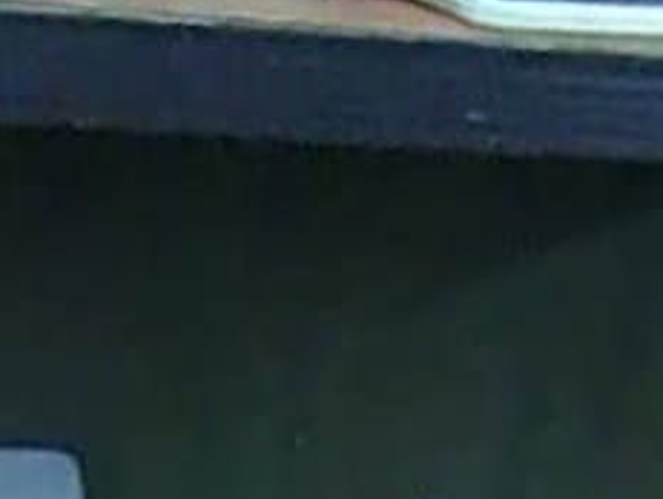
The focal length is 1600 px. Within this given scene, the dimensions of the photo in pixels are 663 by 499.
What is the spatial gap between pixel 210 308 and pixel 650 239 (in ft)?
0.986

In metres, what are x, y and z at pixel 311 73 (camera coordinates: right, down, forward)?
(-0.008, -0.076, 0.696)

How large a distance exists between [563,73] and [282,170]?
15.8cm

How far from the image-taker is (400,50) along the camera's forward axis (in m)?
0.693

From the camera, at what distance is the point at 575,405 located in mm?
1170

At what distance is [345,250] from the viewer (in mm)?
918

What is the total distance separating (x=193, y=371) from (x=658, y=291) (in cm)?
32.7

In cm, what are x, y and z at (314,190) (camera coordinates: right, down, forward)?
(-0.9, -3.0, 82.6)

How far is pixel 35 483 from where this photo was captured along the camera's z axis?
0.950 meters

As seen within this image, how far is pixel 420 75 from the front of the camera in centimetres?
69.9

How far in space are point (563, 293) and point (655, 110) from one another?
0.377 metres

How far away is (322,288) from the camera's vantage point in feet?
3.157

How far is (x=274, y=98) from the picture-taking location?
0.695 meters

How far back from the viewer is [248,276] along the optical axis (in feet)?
3.137

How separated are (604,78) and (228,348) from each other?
1.428 feet

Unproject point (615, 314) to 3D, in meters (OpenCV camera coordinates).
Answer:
(0.199, 0.045, 1.109)

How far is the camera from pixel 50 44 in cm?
64.4
